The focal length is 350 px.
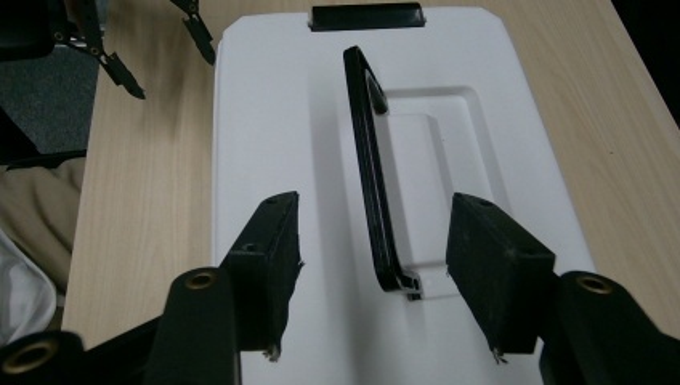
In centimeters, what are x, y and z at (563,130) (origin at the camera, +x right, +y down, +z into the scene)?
(23.5, -6.5, 36.3)

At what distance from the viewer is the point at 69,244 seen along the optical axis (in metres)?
0.381

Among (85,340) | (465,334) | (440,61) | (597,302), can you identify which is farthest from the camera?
(85,340)

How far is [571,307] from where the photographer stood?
64 mm

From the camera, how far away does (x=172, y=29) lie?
38.1 cm

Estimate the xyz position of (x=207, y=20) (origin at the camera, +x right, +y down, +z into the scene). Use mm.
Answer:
(-148, -193, 388)

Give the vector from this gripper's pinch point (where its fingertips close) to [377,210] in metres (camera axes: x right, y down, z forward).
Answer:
(0.005, 0.000, 0.016)

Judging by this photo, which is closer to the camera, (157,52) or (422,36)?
(422,36)

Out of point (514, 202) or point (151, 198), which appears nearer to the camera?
point (514, 202)

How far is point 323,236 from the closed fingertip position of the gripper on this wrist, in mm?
55

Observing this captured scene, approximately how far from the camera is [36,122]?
3.479ft

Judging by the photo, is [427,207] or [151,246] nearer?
[427,207]

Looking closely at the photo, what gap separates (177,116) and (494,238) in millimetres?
339

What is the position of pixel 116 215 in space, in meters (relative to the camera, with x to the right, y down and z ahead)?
(-0.196, 0.021, 0.304)

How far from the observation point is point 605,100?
0.382 metres

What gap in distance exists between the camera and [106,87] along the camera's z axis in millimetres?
352

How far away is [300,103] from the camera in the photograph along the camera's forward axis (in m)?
0.189

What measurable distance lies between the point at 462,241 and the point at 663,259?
35.3cm

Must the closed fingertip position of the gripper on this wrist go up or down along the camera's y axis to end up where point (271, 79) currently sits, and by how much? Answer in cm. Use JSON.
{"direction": "up", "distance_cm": 6.9}

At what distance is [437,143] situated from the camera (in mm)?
186

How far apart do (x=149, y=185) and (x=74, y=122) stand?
39.86 inches

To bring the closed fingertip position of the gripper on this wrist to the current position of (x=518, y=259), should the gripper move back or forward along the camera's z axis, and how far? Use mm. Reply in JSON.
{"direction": "back", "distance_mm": 43}

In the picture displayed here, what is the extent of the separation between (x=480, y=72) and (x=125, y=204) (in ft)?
0.993

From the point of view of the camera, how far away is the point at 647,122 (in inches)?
14.76

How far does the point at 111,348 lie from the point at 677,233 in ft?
1.483

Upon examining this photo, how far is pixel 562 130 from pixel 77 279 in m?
0.476

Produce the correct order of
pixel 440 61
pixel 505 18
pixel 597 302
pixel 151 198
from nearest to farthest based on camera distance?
pixel 597 302
pixel 440 61
pixel 151 198
pixel 505 18
